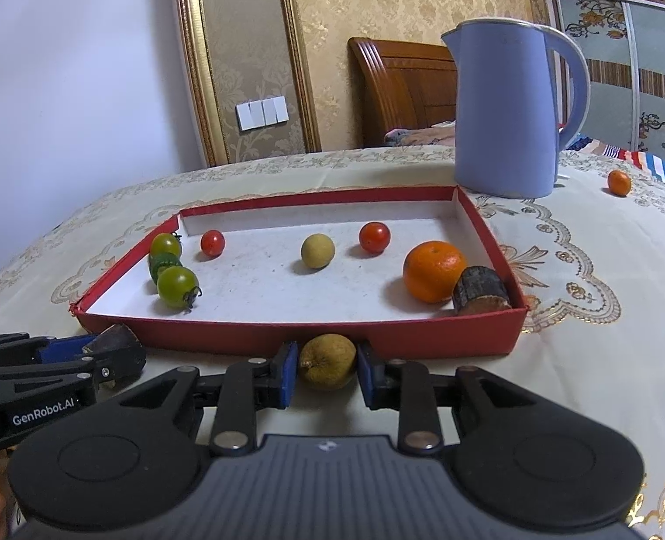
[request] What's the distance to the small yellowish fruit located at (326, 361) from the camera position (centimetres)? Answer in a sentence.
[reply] The distance between the lens and the small yellowish fruit located at (326, 361) is 13.0 cm.
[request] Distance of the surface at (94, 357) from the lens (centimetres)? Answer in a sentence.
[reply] The camera sees the surface at (94, 357) at a depth of 13.9 cm.
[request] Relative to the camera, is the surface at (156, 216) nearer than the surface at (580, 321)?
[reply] no
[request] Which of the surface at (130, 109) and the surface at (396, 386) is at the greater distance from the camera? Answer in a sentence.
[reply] Comparing the surface at (130, 109) with the surface at (396, 386), the object at greater depth is the surface at (130, 109).
